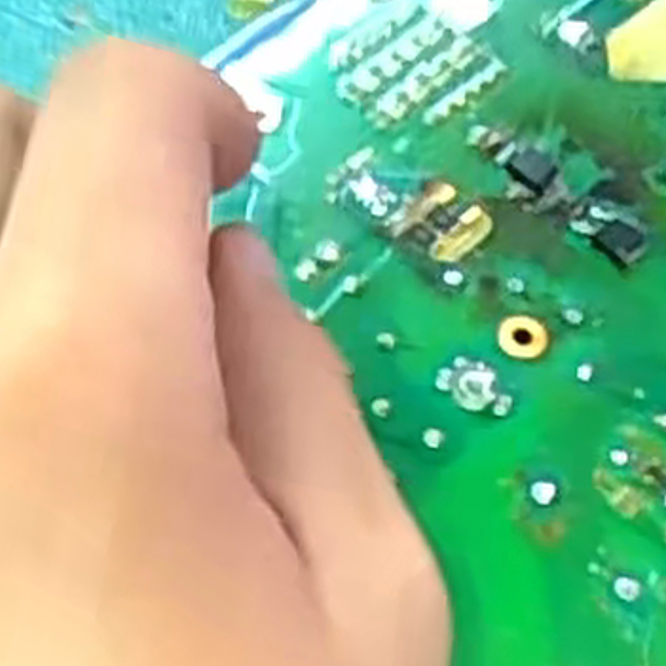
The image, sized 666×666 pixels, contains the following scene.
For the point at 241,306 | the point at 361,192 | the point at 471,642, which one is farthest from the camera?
the point at 361,192

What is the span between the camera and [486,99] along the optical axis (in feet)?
0.86

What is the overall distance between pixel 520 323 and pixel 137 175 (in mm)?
103

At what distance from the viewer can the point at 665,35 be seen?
10.71 inches

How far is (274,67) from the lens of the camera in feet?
0.89

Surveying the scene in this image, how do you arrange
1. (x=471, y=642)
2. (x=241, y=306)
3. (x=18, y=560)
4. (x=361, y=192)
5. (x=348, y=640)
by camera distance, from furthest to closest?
(x=361, y=192)
(x=471, y=642)
(x=241, y=306)
(x=348, y=640)
(x=18, y=560)

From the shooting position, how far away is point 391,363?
23.4 cm

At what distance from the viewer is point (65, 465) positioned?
133 mm

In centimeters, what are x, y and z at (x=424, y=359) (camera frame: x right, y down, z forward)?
(1.4, 0.4, 23.5)

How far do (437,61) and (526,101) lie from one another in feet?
0.06

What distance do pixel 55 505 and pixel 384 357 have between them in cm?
10.8

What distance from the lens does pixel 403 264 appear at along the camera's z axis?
0.795 feet

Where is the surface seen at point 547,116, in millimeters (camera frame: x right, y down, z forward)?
(37, -38, 261)

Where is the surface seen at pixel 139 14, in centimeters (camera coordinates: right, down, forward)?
(-4.2, -7.0, 31.7)

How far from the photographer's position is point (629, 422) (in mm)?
231

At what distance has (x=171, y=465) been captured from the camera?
0.14 metres

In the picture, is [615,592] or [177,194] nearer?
[177,194]

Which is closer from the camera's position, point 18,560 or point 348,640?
point 18,560

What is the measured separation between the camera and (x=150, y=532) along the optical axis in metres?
0.14

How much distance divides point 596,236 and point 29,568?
0.14 metres

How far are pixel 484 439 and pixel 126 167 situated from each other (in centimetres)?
9.7

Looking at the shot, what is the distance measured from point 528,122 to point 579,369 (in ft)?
0.16

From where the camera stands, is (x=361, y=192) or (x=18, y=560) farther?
(x=361, y=192)
